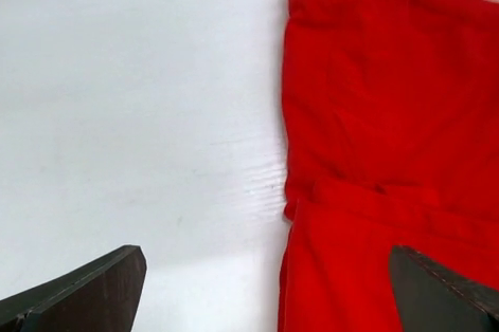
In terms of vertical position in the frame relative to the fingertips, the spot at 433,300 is further down.
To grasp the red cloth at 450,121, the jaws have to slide right.
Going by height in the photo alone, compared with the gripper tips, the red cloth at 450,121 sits higher.
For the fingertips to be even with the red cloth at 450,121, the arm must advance 13.8 cm.
